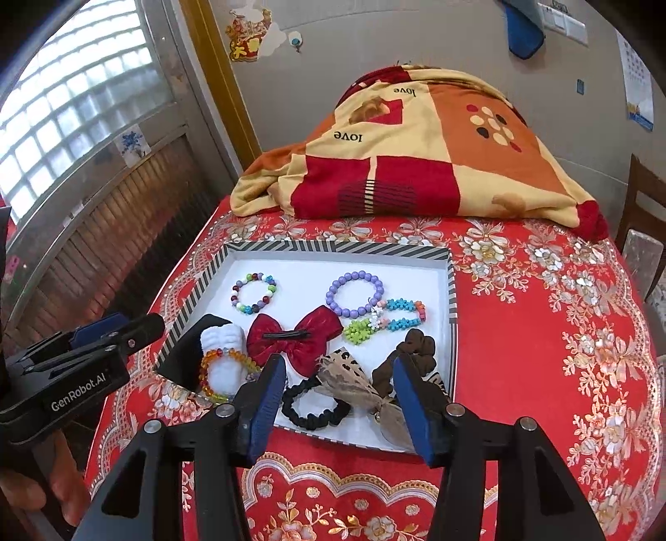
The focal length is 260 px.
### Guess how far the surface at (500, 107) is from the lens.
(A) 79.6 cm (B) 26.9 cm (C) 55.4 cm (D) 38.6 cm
D

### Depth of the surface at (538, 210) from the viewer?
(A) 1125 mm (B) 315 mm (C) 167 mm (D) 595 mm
B

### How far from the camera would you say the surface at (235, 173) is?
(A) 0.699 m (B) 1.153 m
A

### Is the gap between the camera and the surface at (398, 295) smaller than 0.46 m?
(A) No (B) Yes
B

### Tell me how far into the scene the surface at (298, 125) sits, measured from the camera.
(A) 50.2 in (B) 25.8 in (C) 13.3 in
B

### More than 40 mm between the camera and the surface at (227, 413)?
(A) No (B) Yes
B

